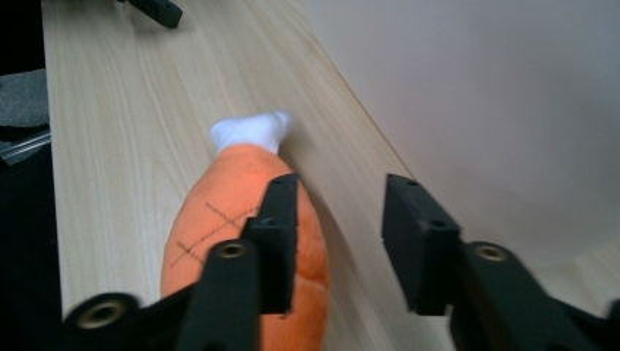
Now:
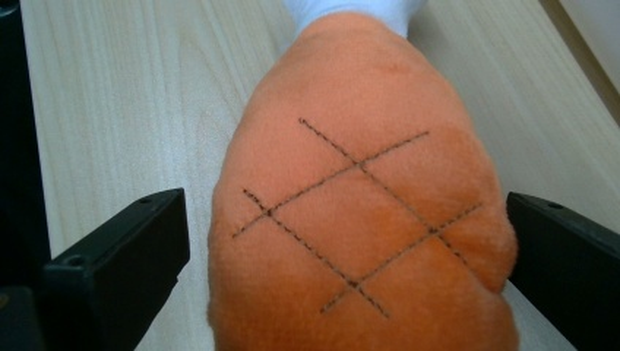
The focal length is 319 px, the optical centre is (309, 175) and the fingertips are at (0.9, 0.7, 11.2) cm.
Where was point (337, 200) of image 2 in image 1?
[219, 239]
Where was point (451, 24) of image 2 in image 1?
[318, 136]
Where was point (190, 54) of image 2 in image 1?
[159, 172]
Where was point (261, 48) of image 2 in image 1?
[203, 164]
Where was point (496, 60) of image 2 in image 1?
[345, 154]
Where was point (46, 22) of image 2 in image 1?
[68, 164]
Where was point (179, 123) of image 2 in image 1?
[151, 216]
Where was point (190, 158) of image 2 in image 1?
[158, 237]
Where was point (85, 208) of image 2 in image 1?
[87, 279]
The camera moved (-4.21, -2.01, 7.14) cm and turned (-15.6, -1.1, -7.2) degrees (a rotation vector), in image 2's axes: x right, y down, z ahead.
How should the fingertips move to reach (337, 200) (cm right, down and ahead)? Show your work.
In image 1: (219, 239)
Lens distortion: small
With the camera's turn undone = (219, 239) rotated by (15.6, 1.1, 7.2) degrees = (225, 140)
Disparity in x = 225 - 337 = -112 px
Pixels from centre = 225 - 309 = -84 px
Depth = (focal length · move right - pixels from centre · move ahead) / disparity = (319 · (-4.21) - (-84) · 7.14) / (-112) = (-1342.99 - (-599.76)) / (-112) = -743.23 / (-112) = 6.6 cm
Right of the camera = (x - centre x) · depth / focal length = (337 - 309) · 6.6 / 319 = 0.6 cm
Down from the camera = (y - centre y) · depth / focal length = (200 - 175) · 6.6 / 319 = 0.5 cm
From the fingertips = (right, down, depth) - fingertips = (0.6, 0.5, 6.6) - (0.9, 0.7, 11.2) = (-0.3, -0.2, -4.6) cm
Would the fingertips close on that exact spot? maybe
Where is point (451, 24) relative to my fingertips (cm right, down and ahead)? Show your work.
In image 1: (318, 136)
Lens distortion: small
With the camera's turn undone = (318, 136) rotated by (15.6, 1.1, 7.2) degrees = (336, 45)
Disparity in x = 336 - 451 = -115 px
Pixels from centre = 336 - 309 = 27 px
Depth = (focal length · move right - pixels from centre · move ahead) / disparity = (319 · (-4.21) - 27 · 7.14) / (-115) = (-1342.99 - 192.78) / (-115) = -1535.77 / (-115) = 13.4 cm
Right of the camera = (x - centre x) · depth / focal length = (451 - 309) · 13.4 / 319 = 6.0 cm
Down from the camera = (y - centre y) · depth / focal length = (24 - 175) · 13.4 / 319 = -6.3 cm
From the fingertips = (right, down, depth) - fingertips = (6.0, -6.3, 13.4) - (0.9, 0.7, 11.2) = (5.1, -7.0, 2.2) cm
Would the fingertips close on that exact spot? no
